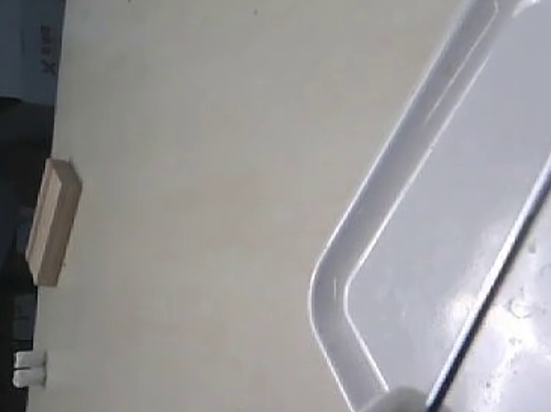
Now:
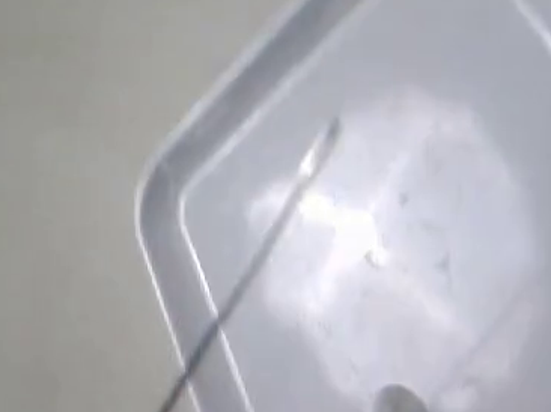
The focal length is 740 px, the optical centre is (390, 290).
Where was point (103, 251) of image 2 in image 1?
[285, 354]
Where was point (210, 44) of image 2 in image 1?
[350, 161]
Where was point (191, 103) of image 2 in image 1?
[342, 212]
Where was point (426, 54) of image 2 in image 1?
[532, 122]
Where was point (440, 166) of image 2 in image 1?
out of view
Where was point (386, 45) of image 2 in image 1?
[496, 123]
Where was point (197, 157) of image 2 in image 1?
[352, 254]
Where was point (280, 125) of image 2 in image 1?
[417, 212]
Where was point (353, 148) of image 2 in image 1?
[481, 215]
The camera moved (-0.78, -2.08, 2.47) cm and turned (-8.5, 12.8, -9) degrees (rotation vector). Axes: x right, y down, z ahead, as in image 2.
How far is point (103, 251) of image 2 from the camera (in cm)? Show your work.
Match in image 1: (285, 354)
Lens distortion: small
Without the rotation = (285, 354) rotated by (8.5, -12.8, 9) degrees = (108, 213)
Disparity in y = 213 - 251 = -38 px
Pixels from centre = 213 - 290 = -77 px
Depth = (focal length · move down - pixels from centre · move ahead) / disparity = (740 · (-2.08) - (-77) · 2.47) / (-38) = (-1539.2 - (-190.19)) / (-38) = -1349.01 / (-38) = 35.5 cm
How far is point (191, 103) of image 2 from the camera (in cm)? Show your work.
Match in image 1: (342, 212)
Lens distortion: small
Without the rotation = (342, 212) rotated by (8.5, -12.8, 9) degrees = (190, 72)
Disparity in y = 72 - 103 = -31 px
Pixels from centre = 72 - 290 = -218 px
Depth = (focal length · move down - pixels from centre · move ahead) / disparity = (740 · (-2.08) - (-218) · 2.47) / (-31) = (-1539.2 - (-538.46)) / (-31) = -1000.74 / (-31) = 32.3 cm
